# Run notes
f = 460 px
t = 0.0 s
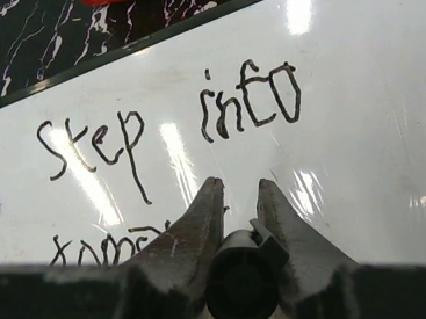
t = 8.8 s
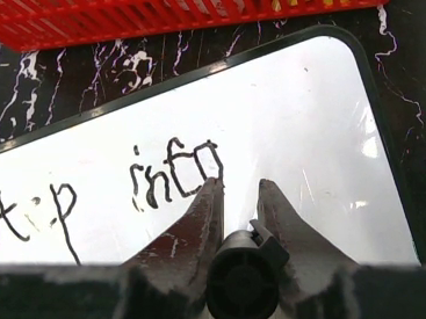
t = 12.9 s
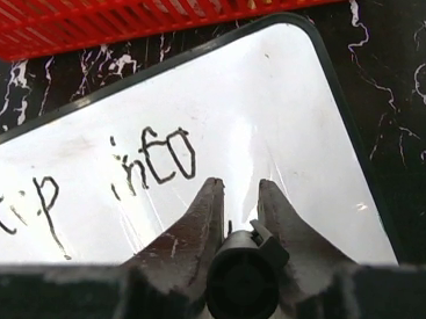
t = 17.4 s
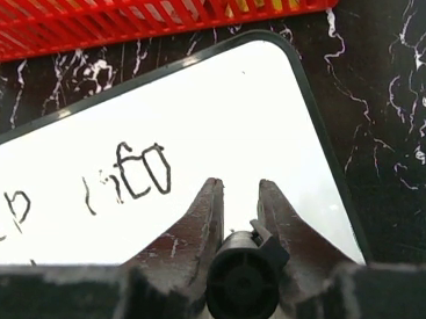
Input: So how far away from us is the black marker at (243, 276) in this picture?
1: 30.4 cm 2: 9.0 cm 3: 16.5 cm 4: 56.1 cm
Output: 2: 9.0 cm
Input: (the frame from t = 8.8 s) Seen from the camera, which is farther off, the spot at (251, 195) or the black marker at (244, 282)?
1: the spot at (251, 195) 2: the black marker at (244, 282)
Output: 1: the spot at (251, 195)
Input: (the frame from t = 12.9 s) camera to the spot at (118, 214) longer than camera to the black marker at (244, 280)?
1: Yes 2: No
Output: 1: Yes
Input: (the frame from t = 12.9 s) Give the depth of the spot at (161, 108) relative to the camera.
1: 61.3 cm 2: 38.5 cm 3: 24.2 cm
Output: 3: 24.2 cm
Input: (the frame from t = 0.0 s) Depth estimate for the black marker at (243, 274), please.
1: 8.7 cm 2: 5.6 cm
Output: 1: 8.7 cm
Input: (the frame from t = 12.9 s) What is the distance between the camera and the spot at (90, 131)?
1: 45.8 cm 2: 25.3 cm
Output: 2: 25.3 cm
